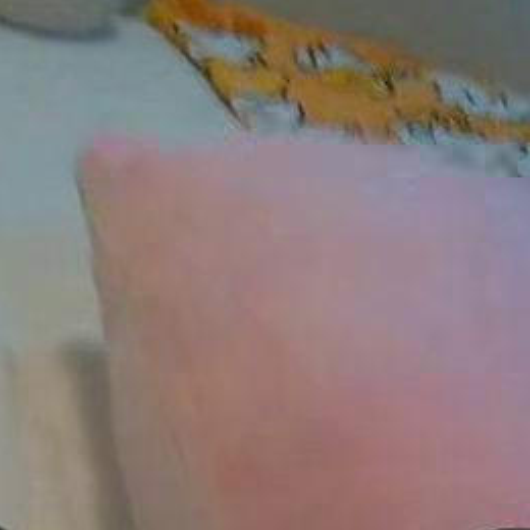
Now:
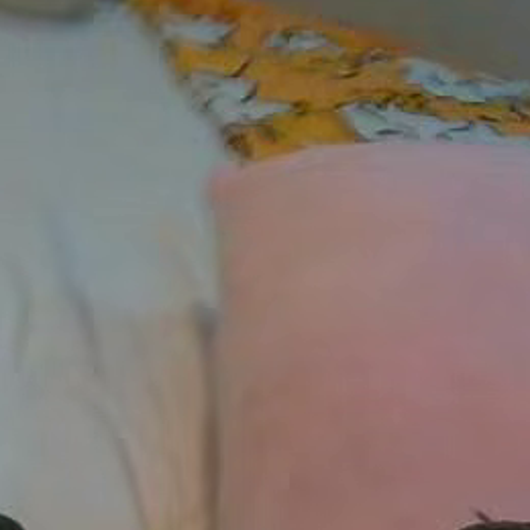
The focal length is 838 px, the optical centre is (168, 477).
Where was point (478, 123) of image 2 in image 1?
[524, 144]
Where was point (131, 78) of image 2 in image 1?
[174, 101]
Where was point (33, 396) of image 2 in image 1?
hidden
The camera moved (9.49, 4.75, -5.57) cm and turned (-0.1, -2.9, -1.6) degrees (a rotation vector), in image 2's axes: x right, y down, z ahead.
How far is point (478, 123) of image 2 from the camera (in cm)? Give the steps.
Match in image 1: (524, 144)
Lens distortion: small
Corrected for the turn = (524, 144) rotated by (0.1, 2.9, 1.6) degrees = (585, 145)
Shift in x = 585 − 478 = 107 px
Pixels from centre = 585 − 168 = 417 px
Depth = (focal length × move right − pixels from centre × move ahead) ÷ shift = (838 × 9.49 − 417 × (-5.57)) ÷ 107 = (7952.62 − (-2322.69)) ÷ 107 = 10275.31 ÷ 107 = 96.0 cm
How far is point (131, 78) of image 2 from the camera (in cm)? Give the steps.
Match in image 1: (174, 101)
Lens distortion: small
Corrected for the turn = (174, 101) rotated by (0.1, 2.9, 1.6) degrees = (227, 99)
Shift in x = 227 − 131 = 96 px
Pixels from centre = 227 − 168 = 59 px
Depth = (focal length × move right − pixels from centre × move ahead) ÷ shift = (838 × 9.49 − 59 × (-5.57)) ÷ 96 = (7952.62 − (-328.63)) ÷ 96 = 8281.25 ÷ 96 = 86.3 cm
